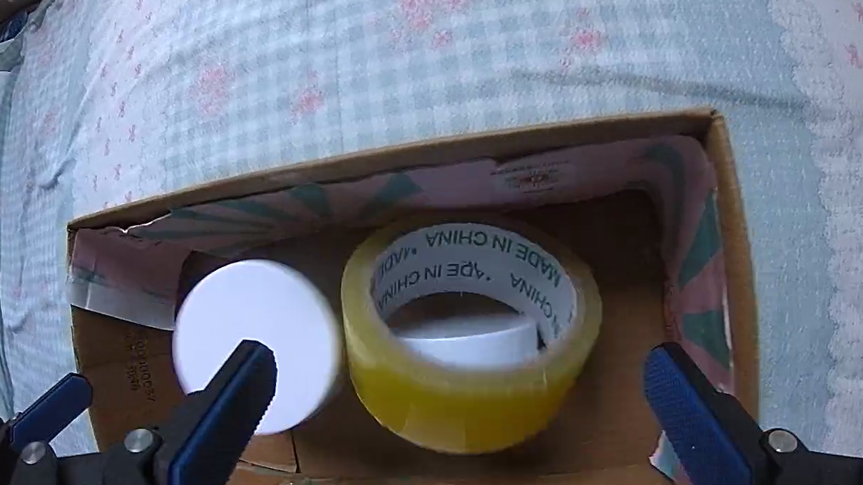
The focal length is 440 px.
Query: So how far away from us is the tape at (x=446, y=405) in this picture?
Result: Depth: 130 mm.
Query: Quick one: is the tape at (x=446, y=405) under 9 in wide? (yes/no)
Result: Yes
